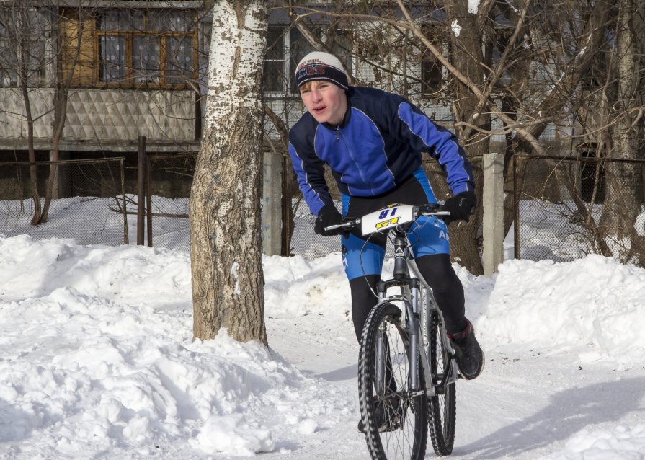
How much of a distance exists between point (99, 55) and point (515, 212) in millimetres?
21953

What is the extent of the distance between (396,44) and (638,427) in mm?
16786

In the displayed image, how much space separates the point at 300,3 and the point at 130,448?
87.7 feet

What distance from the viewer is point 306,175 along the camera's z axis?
8.95 metres

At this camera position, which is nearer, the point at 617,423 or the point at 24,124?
the point at 617,423

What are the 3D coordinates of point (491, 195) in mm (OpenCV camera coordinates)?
(1971, -400, 19937)

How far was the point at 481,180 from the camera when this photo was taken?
20.7 meters

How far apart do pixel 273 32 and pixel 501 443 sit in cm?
3156

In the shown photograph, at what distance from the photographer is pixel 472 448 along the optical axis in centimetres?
899

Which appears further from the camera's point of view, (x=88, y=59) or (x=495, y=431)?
(x=88, y=59)

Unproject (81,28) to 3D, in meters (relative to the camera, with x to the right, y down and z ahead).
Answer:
(-4.64, -3.88, 32.87)

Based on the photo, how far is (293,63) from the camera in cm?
3347

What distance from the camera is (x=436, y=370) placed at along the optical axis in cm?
809

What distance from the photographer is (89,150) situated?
4084 centimetres

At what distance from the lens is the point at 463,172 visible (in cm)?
799

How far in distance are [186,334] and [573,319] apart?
3473mm

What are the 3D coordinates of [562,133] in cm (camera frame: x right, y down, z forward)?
(293, -118, 2081)

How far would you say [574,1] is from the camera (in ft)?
70.4

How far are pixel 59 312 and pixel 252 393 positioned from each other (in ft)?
17.6

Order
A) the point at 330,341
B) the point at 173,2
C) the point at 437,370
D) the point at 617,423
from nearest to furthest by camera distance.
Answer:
the point at 437,370
the point at 617,423
the point at 330,341
the point at 173,2

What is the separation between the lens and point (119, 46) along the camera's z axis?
136 ft

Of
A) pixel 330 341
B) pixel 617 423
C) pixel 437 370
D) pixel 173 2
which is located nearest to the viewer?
pixel 437 370
